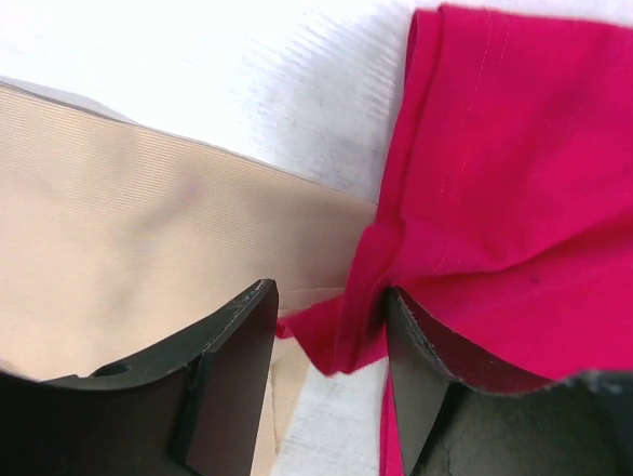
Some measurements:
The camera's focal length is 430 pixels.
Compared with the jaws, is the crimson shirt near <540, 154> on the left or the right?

Right.

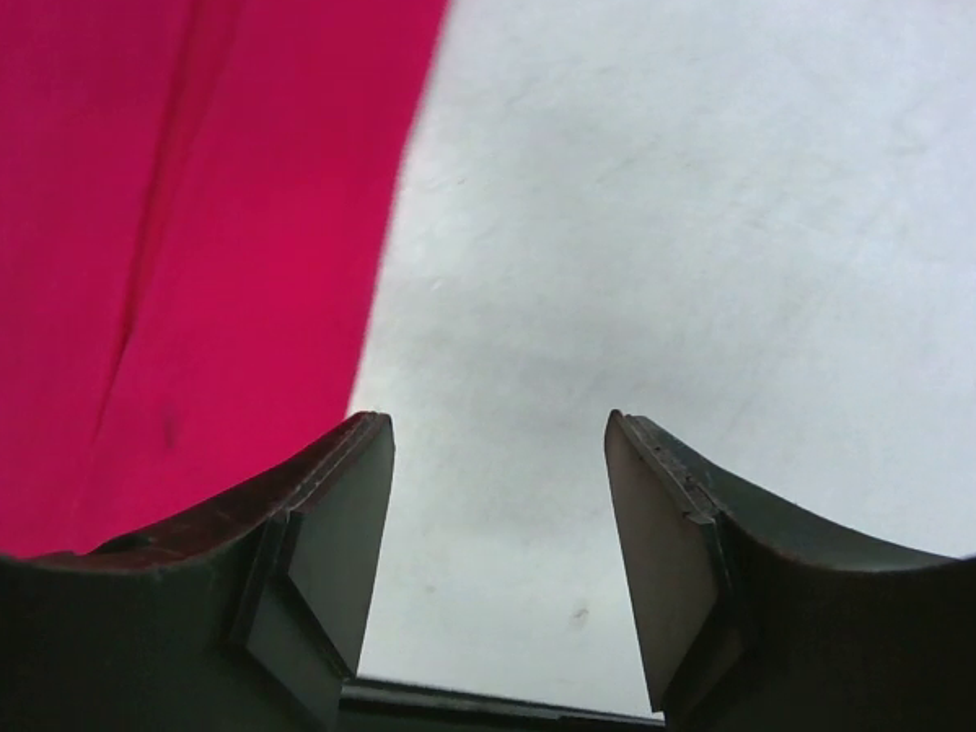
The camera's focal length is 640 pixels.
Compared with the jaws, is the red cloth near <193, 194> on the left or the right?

Left.

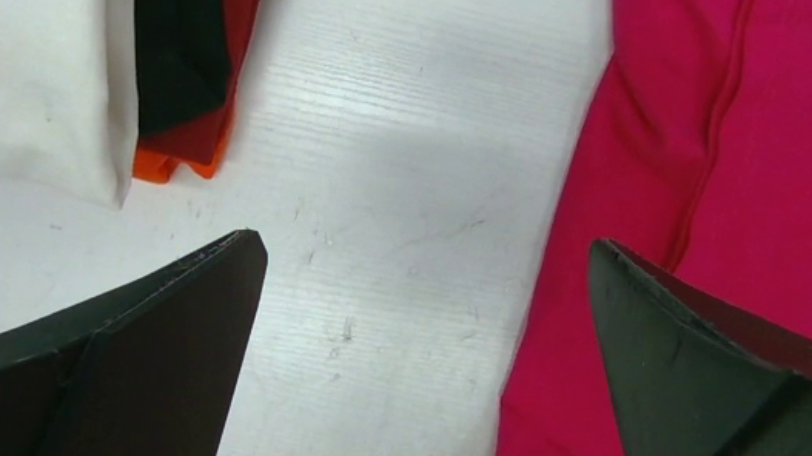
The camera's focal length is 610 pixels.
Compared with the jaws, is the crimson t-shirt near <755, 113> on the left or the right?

Right.

